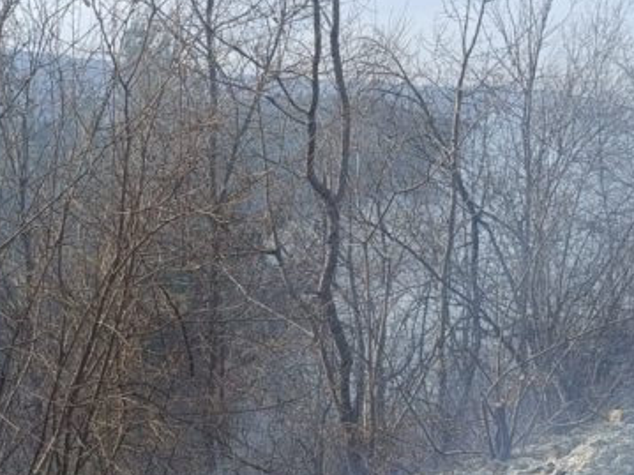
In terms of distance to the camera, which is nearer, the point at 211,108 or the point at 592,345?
the point at 211,108

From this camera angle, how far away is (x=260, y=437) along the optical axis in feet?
28.0

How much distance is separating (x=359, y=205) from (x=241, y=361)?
133 inches

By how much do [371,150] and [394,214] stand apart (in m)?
0.83

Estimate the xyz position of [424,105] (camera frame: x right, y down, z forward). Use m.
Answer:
(1.04, -1.28, 10.37)

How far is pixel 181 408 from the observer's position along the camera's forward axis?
656cm

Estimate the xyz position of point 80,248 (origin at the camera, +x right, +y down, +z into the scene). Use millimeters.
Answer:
(-1215, 54, 5343)

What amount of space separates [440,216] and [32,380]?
7.10 meters

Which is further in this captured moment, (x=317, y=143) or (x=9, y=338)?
(x=317, y=143)

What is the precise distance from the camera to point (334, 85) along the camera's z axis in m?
9.79

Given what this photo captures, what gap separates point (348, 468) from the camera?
9.37 metres

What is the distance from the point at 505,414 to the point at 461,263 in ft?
9.73

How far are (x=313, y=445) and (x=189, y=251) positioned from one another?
3.78 metres

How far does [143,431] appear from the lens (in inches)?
222

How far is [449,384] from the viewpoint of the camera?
11.4 meters

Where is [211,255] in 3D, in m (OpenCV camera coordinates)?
(-0.64, 0.11, 6.29)

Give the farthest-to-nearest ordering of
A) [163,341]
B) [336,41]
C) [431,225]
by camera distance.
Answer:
[431,225] → [336,41] → [163,341]

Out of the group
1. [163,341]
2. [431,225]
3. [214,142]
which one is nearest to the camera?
[163,341]

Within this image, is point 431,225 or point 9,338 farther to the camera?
point 431,225

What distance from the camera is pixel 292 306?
9136mm

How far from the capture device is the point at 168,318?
576cm

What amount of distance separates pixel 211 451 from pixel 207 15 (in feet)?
13.1

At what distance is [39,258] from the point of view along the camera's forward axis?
5064mm
